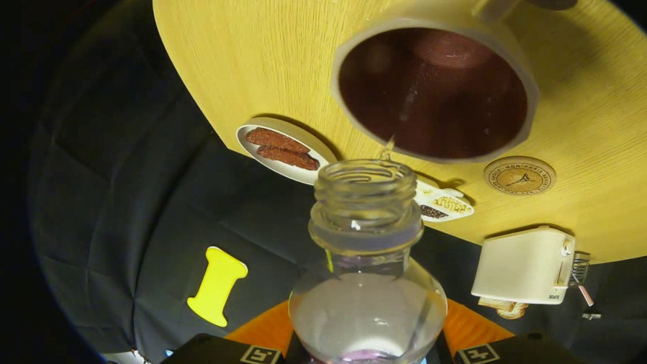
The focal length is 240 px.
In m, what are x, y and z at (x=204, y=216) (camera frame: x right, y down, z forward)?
(-0.431, 0.126, 0.755)

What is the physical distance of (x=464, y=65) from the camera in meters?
0.127

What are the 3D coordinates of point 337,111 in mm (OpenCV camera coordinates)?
(14, -104, 293)

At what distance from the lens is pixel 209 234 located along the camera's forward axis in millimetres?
725

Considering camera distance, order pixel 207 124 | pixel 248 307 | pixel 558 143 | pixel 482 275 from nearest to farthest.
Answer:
pixel 558 143 → pixel 482 275 → pixel 248 307 → pixel 207 124

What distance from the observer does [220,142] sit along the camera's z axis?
2.867ft

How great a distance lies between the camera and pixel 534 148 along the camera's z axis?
17.5 centimetres

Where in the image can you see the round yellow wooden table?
(252, 31)

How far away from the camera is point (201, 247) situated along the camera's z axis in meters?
0.711

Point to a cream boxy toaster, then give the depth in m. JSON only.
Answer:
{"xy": [525, 266], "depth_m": 0.263}

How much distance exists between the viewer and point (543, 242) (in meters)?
0.250

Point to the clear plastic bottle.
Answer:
(366, 275)

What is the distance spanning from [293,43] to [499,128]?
214 mm

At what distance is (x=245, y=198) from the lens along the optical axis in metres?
0.754

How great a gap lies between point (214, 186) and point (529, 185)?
87.9cm

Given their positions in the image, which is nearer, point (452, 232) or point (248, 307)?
point (452, 232)

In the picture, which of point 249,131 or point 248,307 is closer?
point 249,131

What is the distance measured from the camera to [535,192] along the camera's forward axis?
0.746 ft

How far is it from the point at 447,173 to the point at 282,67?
0.276 metres

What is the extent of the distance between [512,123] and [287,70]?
24.7 centimetres

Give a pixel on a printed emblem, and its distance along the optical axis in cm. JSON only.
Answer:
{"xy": [520, 175], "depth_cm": 22.0}
